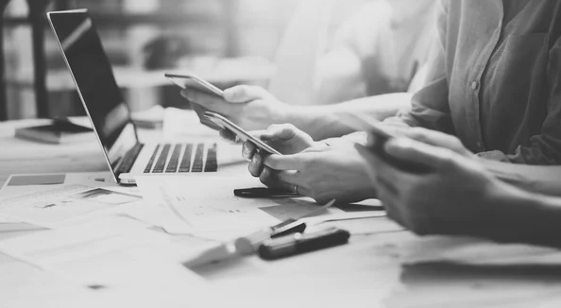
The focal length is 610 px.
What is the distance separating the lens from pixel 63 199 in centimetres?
100

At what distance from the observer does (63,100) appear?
10.5 feet

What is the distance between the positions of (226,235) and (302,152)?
261mm

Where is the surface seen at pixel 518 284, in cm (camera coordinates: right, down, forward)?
(26, 14, 66)

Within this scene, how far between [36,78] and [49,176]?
45.9 inches

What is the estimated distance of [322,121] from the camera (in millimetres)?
1424

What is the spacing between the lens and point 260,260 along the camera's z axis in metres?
0.73

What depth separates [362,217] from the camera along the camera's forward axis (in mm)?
896

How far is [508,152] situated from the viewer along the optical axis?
46.7 inches

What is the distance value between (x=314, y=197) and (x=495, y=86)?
44cm

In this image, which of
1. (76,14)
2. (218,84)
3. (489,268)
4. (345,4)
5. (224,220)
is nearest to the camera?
(489,268)

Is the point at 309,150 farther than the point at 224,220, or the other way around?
the point at 309,150

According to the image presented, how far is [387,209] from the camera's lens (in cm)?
68

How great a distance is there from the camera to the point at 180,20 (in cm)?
331

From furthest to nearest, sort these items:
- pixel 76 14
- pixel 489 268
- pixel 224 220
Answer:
1. pixel 76 14
2. pixel 224 220
3. pixel 489 268

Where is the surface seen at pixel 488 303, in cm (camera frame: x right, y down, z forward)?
(21, 15, 62)

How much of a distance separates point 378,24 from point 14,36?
1.98m

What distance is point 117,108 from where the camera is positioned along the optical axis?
136 cm

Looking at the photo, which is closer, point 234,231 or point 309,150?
point 234,231

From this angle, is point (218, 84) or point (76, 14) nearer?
point (76, 14)

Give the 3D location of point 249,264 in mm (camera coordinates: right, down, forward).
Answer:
(-36, 129, 717)

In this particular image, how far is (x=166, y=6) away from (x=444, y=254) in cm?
291

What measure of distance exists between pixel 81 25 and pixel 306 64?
84cm
